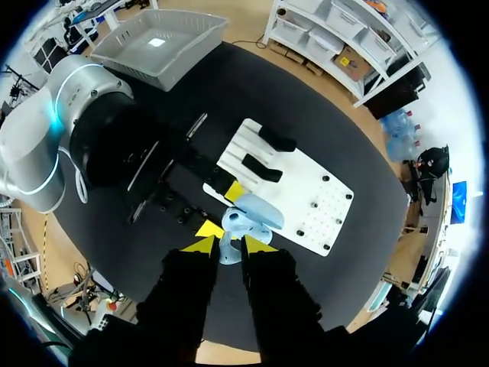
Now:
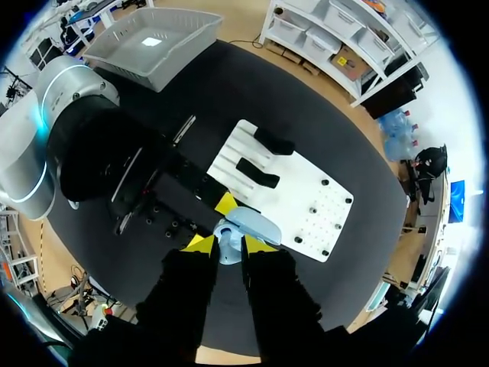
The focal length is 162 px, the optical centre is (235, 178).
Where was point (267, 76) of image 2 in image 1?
[271, 77]
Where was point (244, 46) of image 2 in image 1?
[248, 46]
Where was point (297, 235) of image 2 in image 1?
[299, 228]
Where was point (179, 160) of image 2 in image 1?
[192, 152]
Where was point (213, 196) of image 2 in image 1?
[224, 184]
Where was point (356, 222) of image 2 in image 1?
[356, 219]
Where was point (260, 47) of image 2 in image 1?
[263, 48]
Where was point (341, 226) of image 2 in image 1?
[341, 221]
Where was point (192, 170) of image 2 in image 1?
[204, 162]
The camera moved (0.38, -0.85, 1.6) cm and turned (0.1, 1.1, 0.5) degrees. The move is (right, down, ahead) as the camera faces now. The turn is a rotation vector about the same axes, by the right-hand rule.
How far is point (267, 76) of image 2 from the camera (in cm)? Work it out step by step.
In image 1: (271, 77)
Lens distortion: too large to triangulate
Estimated depth ≈ 30.5 cm
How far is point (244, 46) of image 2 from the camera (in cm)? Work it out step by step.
In image 1: (248, 46)
Lens distortion: too large to triangulate
Estimated depth ≈ 117.6 cm
